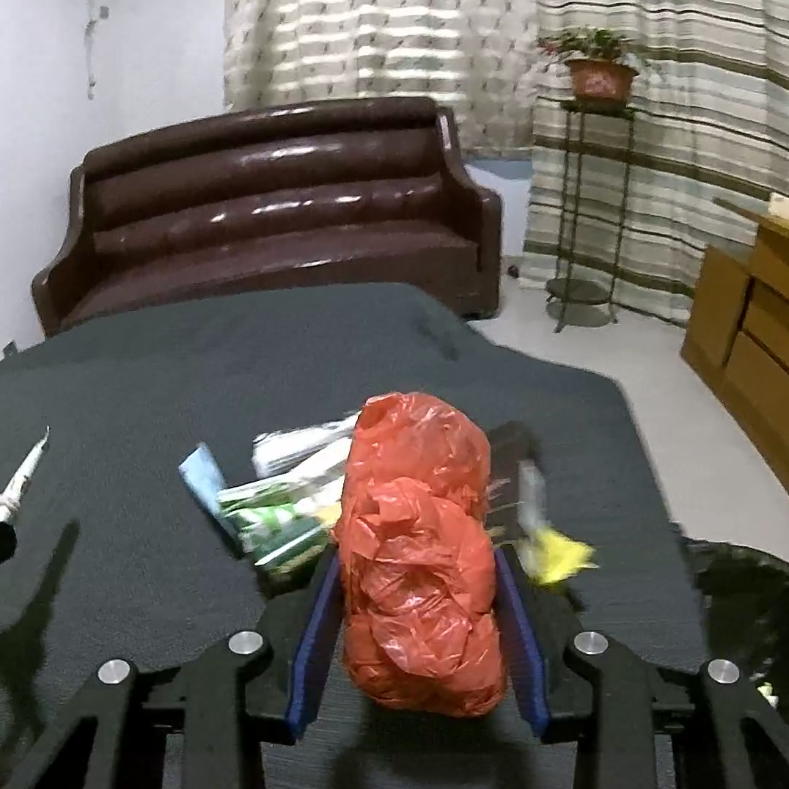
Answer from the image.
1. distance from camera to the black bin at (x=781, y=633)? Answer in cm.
28.7 centimetres.
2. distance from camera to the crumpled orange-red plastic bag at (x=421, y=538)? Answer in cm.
10.6 centimetres.
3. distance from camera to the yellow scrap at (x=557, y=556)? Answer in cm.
16.6 centimetres.
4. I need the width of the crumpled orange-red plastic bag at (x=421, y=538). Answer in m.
0.038 metres.
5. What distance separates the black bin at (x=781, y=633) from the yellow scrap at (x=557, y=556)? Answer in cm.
32.2 centimetres.
